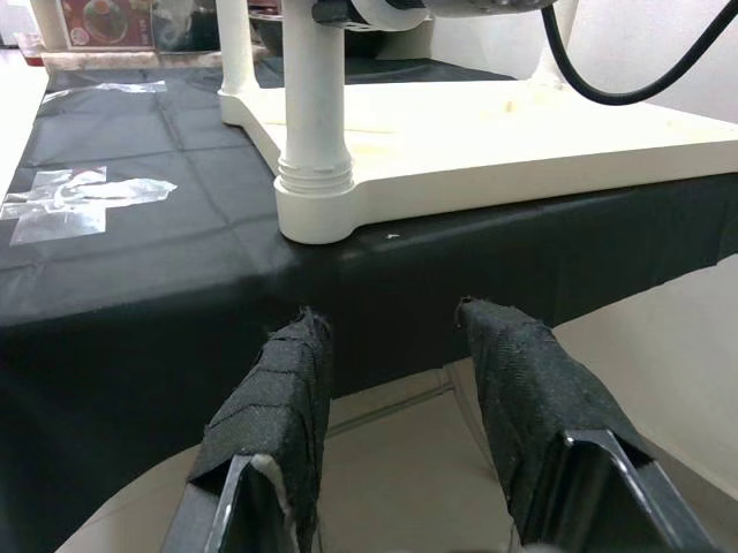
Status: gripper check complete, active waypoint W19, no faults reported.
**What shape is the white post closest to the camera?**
It is cylindrical, with a wider rounded base.

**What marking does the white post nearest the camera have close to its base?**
It has raised rings running around it.

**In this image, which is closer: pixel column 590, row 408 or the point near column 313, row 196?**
pixel column 590, row 408

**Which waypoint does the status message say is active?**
Waypoint W19

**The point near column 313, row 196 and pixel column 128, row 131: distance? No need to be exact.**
14 inches

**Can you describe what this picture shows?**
Two dark, fabric-wrapped gripper fingers point toward a table covered in black sheeting, on which stands a white rack with upright posts.

